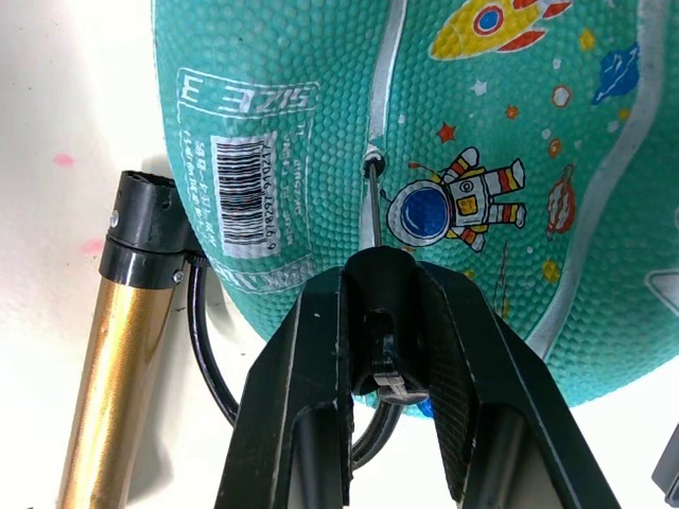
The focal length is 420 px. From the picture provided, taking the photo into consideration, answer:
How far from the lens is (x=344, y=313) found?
0.253 ft

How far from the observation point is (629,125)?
8.3cm

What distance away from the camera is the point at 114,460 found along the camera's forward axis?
0.573ft

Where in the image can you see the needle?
(375, 208)

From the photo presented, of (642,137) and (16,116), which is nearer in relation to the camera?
(642,137)

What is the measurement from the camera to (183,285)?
193 mm

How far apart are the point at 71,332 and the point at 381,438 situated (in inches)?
5.85

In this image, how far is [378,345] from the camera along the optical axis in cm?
8.2

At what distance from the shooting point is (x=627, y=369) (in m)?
0.092

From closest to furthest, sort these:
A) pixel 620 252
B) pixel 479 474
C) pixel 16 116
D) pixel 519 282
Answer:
pixel 479 474 → pixel 620 252 → pixel 519 282 → pixel 16 116

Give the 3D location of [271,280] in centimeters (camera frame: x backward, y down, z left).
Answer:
(-12.0, 0.9, 2.0)

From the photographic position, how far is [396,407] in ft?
0.364

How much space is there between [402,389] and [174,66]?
8.6cm

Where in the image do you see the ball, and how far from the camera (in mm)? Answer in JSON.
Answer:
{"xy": [476, 118], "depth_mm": 110}

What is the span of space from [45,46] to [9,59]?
0.013 meters

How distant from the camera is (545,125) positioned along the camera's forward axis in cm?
10.0

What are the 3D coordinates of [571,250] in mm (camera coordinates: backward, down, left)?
(-97, 0, -54)

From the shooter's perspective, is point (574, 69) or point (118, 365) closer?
point (574, 69)

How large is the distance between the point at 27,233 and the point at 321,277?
0.462 feet
